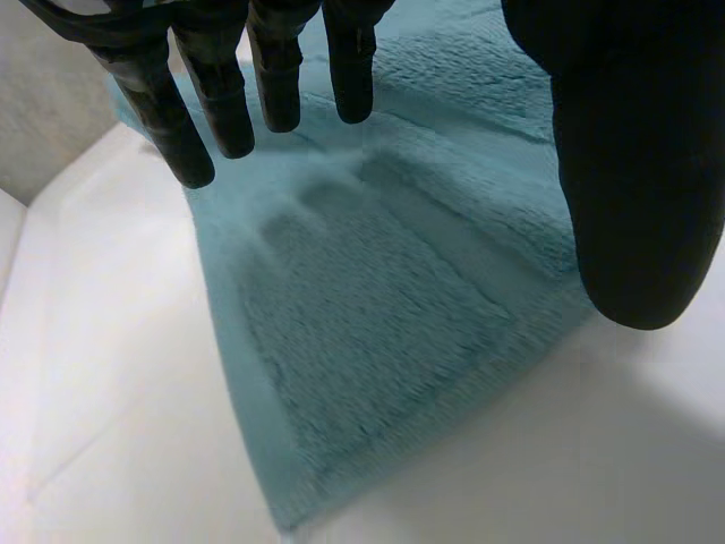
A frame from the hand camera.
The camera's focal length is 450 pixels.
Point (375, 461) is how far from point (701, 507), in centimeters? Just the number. 7.2
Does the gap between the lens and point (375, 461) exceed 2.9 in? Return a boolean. True
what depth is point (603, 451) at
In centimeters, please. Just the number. 9.7
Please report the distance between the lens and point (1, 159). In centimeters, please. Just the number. 56.4
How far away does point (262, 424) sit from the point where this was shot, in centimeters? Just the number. 14.9
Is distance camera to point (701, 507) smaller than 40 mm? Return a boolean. False
